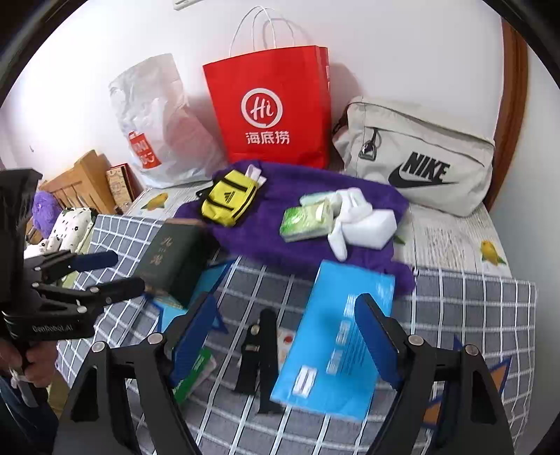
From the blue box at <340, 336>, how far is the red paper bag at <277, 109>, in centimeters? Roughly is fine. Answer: Approximately 38 centimetres
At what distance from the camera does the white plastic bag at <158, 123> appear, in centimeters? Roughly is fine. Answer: Approximately 34 centimetres
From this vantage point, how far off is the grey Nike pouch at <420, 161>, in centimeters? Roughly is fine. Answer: Approximately 31 centimetres
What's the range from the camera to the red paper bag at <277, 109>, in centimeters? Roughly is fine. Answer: Approximately 35 centimetres
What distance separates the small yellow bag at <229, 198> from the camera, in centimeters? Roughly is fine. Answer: Approximately 38 centimetres
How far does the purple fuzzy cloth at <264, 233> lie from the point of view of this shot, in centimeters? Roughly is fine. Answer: Approximately 34 centimetres
